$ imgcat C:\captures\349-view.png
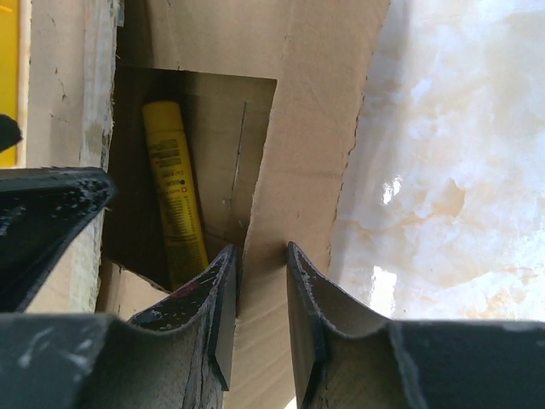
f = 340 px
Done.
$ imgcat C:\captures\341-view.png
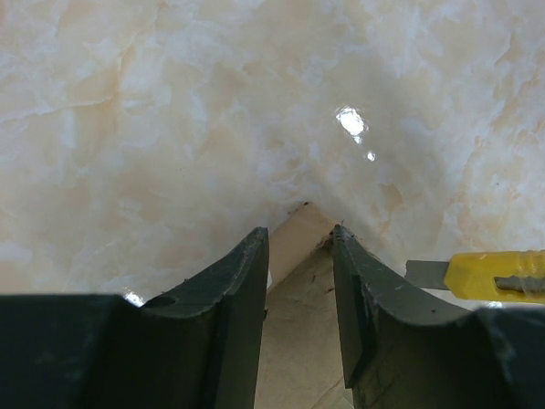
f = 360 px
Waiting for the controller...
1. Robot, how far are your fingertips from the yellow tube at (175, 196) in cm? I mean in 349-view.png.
approx. 9.7 cm
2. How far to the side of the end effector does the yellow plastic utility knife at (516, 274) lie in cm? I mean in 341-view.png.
right by 7.3 cm
